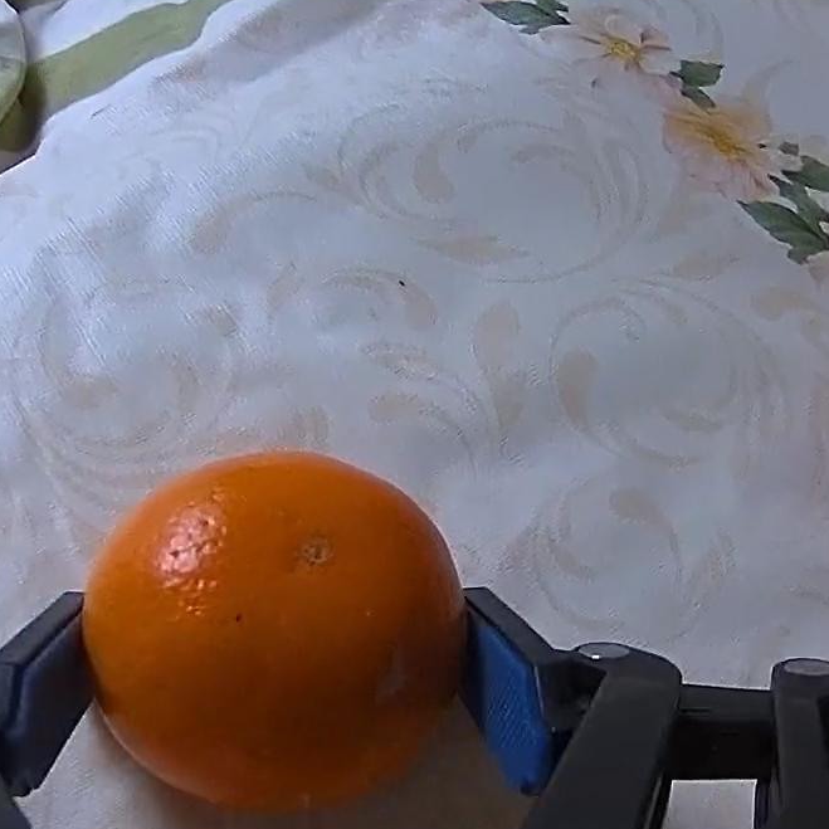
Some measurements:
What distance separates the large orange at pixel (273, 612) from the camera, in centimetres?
11.6 cm.
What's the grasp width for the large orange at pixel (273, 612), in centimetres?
5.2 cm.
